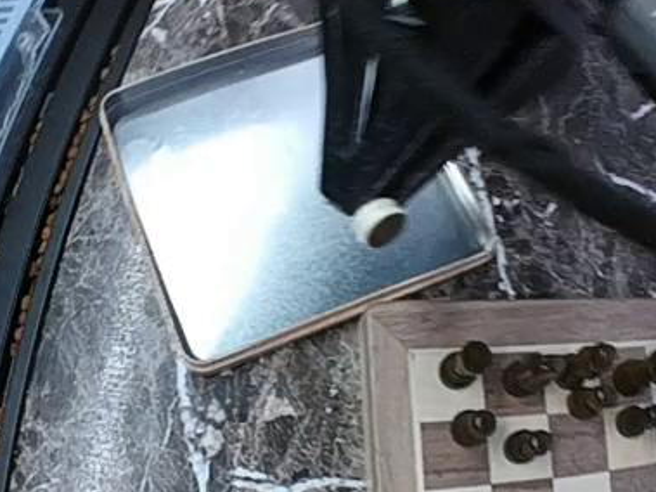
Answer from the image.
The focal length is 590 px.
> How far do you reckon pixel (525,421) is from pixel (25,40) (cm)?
Best guess: 36.7 cm.
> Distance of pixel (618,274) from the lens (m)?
The camera is 0.309 m from pixel (618,274).
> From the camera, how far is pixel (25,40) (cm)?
Close to 33.7 cm.
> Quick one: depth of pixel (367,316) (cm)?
The camera is 26.4 cm from pixel (367,316).
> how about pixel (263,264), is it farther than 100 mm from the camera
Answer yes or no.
Yes.
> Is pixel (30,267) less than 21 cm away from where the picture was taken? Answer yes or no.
No.
